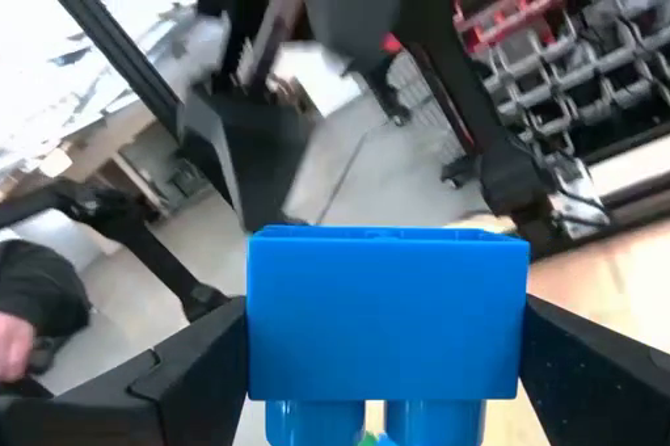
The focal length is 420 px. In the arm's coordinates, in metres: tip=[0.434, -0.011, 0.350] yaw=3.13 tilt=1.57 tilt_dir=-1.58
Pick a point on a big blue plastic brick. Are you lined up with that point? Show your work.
Big blue plastic brick: at (386, 322)
Where the gripper would land if lowered vertically: (379, 310)
Gap right in the picture ≈ 0.002 m
Gap up in the picture ≈ -0.015 m
Picture right, in the arm's axes = (cos(yaw), sin(yaw)) = (cos(3.13), sin(3.13)) = (-1.000, 0.012)
Picture up, in the arm's axes = (-sin(yaw), cos(yaw)) = (-0.012, -1.000)
Move = gap right * picture right + gap up * picture up = 0.002 * (-1.000, 0.012) + (-0.015) * (-0.012, -1.000) = (-0.002, 0.015) m
New position = tip + move = (0.434, -0.011) + (-0.002, 0.015) = (0.432, 0.004) m
Length of the move = sqrt((-0.002)^2 + 0.015^2) = 0.015 m
Lined up (within 0.02 m)? 0.015 < 0.02, so yes
